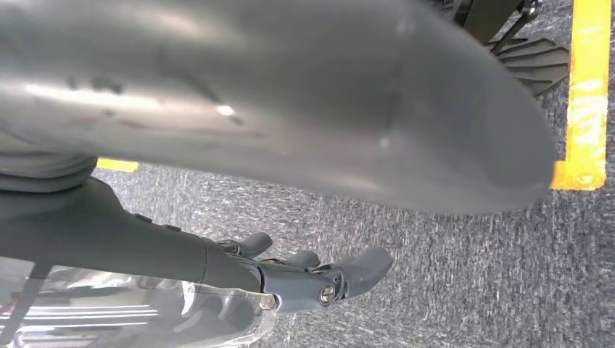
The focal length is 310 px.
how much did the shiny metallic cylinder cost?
can't tell from the photo
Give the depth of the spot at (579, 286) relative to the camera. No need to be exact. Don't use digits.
thirty centimetres
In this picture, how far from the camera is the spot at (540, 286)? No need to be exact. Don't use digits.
thirty-one centimetres
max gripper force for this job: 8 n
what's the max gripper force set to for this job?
the max gripper force is set to 8 n.
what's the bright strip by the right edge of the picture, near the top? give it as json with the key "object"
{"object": "yellow-orange tape"}
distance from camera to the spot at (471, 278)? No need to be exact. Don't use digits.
thirty-five centimetres
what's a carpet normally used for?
it's used to cover a floor and make it softer to walk on.
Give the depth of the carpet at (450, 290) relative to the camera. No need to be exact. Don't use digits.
thirty-six centimetres
